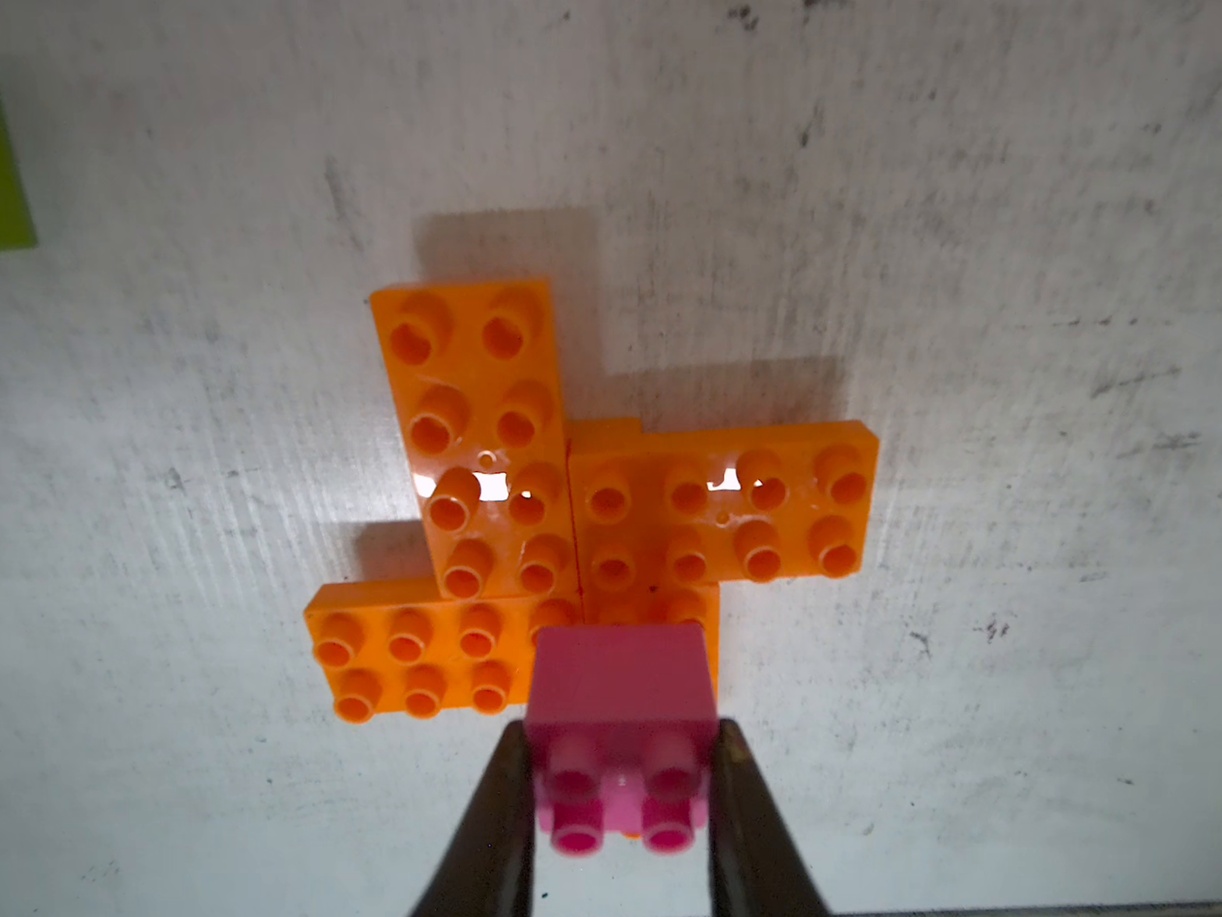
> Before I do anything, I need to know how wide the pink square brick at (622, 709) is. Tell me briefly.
Approximately 3.3 cm.
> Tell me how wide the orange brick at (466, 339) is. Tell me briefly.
That'd be about 3.0 cm.
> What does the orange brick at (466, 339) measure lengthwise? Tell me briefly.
6.1 cm, roughly.
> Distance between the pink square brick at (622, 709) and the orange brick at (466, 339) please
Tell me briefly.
6.8 cm or so.
